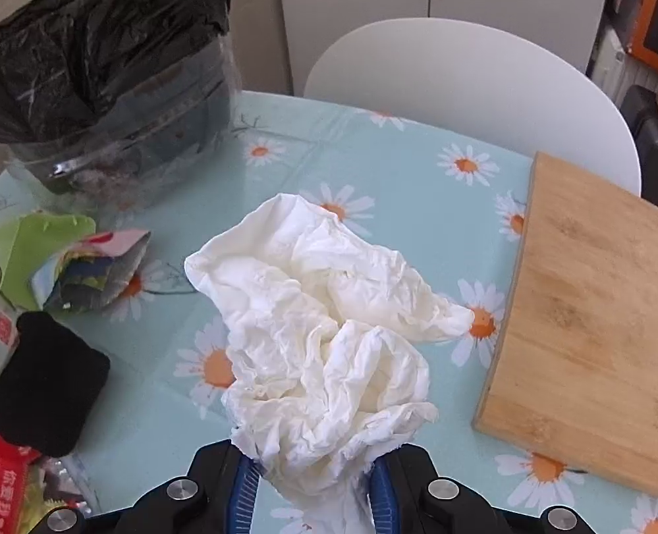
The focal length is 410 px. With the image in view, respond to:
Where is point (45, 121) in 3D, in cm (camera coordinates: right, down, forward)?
(-18.1, -10.2, 20.5)

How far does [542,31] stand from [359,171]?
102.4 centimetres

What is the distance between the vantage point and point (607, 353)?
0.679 feet

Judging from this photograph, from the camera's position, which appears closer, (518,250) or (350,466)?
(350,466)

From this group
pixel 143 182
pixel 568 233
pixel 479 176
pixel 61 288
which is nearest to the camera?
pixel 61 288

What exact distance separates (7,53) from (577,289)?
0.391 meters

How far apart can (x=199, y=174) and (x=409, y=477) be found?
0.317 meters

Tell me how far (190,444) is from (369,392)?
15.9 cm

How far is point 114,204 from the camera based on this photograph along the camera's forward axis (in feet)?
0.969

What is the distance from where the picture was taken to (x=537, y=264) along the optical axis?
0.248 m

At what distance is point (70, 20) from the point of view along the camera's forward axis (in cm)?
16.1

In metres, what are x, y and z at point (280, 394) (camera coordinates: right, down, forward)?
(-0.012, 0.031, 0.095)

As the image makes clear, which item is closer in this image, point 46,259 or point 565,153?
point 46,259

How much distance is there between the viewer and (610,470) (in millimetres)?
169

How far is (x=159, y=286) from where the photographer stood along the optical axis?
27.1cm

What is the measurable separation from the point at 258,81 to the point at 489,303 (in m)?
1.247

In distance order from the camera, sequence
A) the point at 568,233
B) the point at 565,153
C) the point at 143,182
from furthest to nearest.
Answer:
the point at 565,153
the point at 143,182
the point at 568,233

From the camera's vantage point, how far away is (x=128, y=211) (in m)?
0.316

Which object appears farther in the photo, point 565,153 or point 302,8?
point 302,8

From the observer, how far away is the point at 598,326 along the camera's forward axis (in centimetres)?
21.8

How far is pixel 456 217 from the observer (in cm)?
29.5

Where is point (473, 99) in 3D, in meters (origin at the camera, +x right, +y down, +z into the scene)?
(0.156, -0.183, 0.391)

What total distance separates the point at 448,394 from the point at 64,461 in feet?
0.800
